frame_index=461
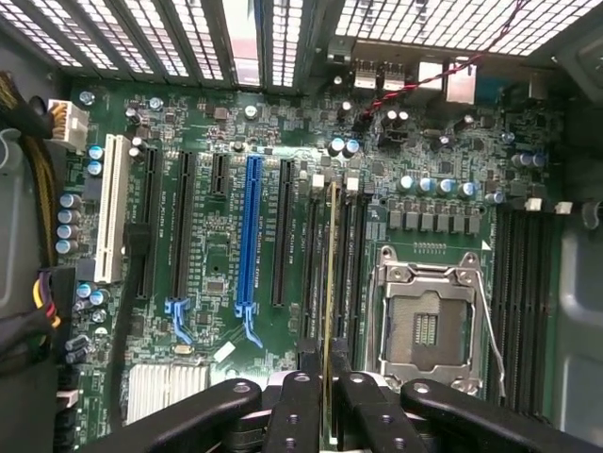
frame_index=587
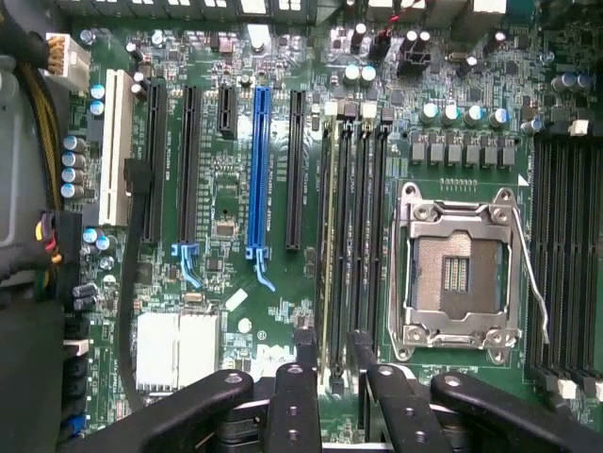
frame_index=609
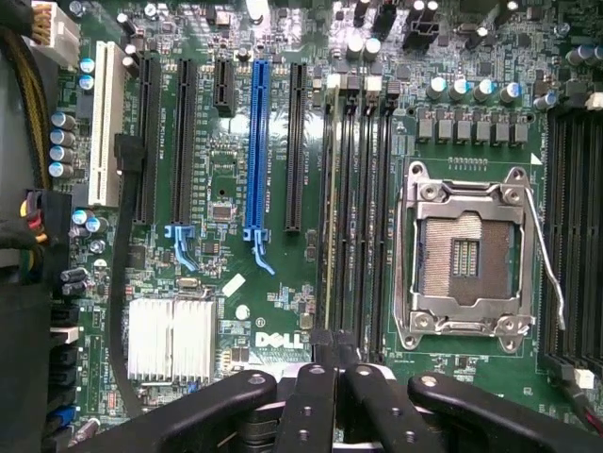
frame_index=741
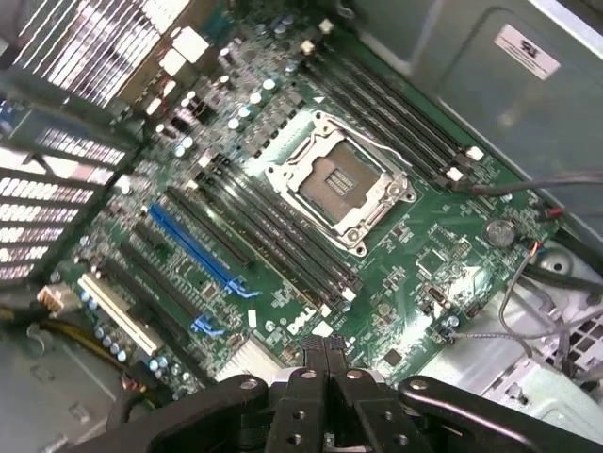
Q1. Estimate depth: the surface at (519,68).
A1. 185 mm.

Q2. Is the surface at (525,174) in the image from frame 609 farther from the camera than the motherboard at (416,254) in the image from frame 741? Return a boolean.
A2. False

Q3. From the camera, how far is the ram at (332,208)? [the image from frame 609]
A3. 203 mm.

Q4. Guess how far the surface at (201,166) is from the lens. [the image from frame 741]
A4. 285 mm.

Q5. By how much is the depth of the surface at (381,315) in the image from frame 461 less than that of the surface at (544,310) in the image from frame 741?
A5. 52 mm.

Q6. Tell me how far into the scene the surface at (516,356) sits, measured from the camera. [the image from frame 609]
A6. 205 mm.

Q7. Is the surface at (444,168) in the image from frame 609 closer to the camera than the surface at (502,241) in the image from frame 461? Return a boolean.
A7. True

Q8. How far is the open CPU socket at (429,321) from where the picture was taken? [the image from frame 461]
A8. 239 mm.

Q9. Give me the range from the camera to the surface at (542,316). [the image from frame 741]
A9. 288 mm.

